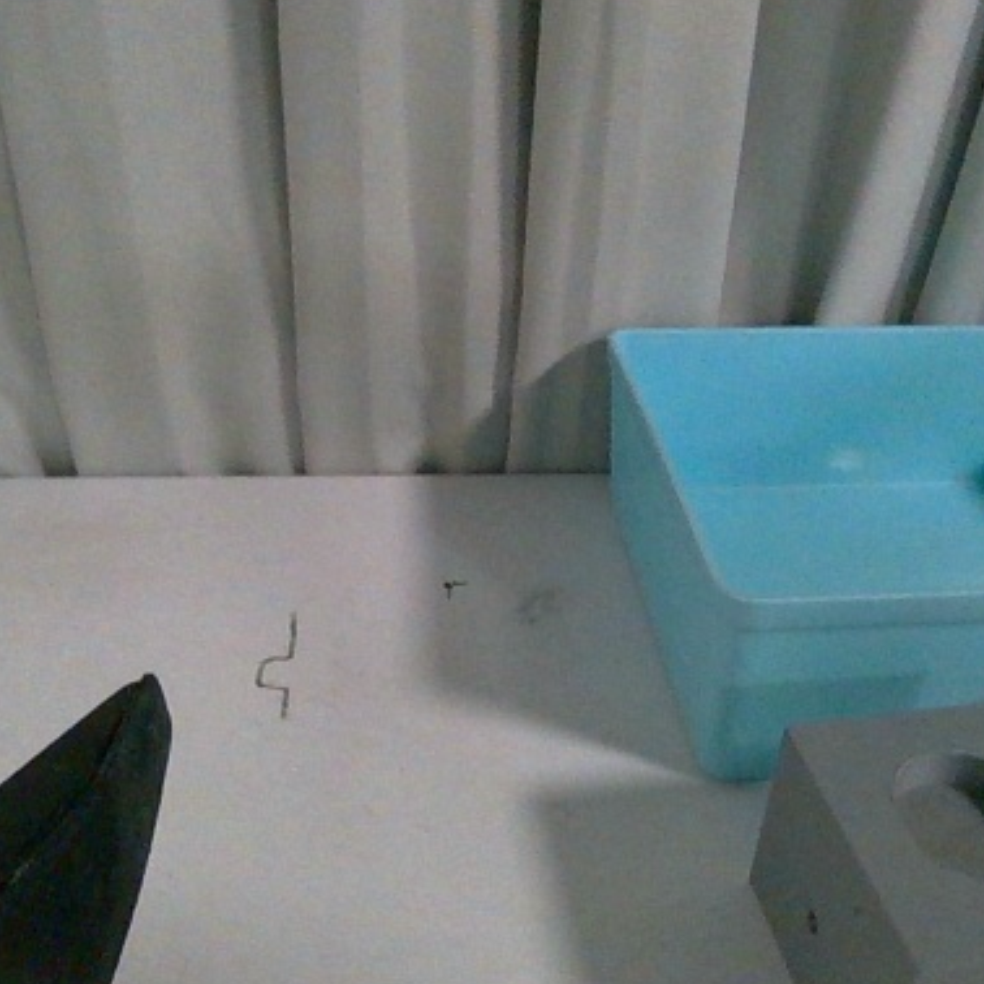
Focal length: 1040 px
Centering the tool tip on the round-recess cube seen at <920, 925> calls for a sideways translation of 112 mm right.
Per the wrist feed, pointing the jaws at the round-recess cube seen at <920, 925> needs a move down.
